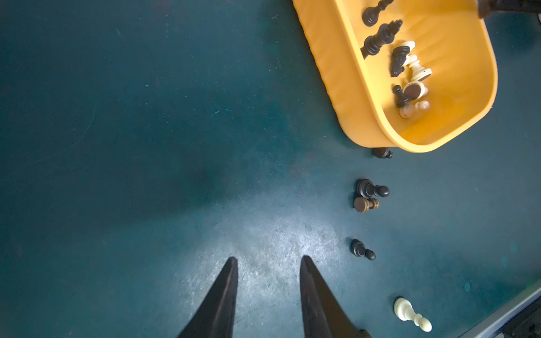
Measured left/right from the fingertips, the lone black pawn located at (362, 249) sits 10.1 cm right.
Along the tool axis, the lone black pawn located at (362, 249) sits beyond the tool tip by 8.0 cm.
